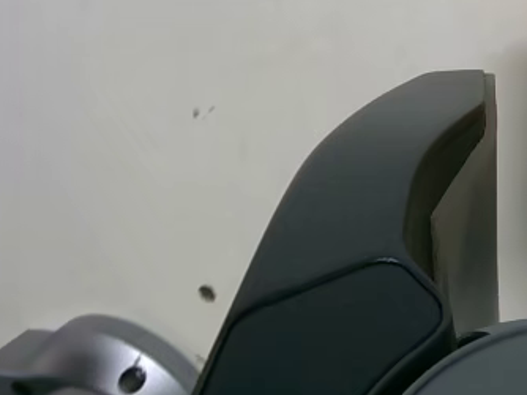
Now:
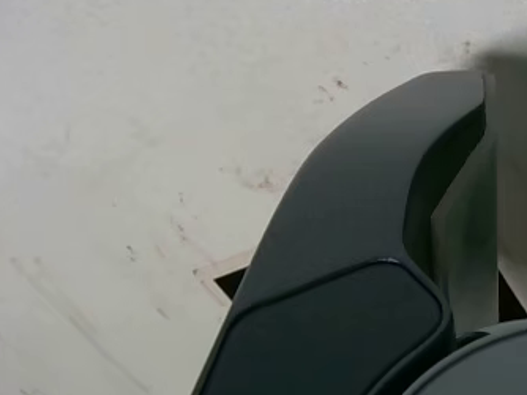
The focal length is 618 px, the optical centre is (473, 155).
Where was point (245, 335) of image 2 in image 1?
on the gripper
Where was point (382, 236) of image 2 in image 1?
on the gripper
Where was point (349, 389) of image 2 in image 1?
on the gripper
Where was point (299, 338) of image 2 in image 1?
on the gripper
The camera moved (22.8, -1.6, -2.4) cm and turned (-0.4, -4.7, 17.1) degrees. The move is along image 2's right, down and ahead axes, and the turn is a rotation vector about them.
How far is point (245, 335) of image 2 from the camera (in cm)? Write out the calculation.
Match in image 1: it moves with the camera, so can't triangulate
Depth by eye: about 6.9 cm
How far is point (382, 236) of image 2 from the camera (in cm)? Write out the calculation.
Match in image 1: it moves with the camera, so can't triangulate
Depth by eye: about 7.9 cm
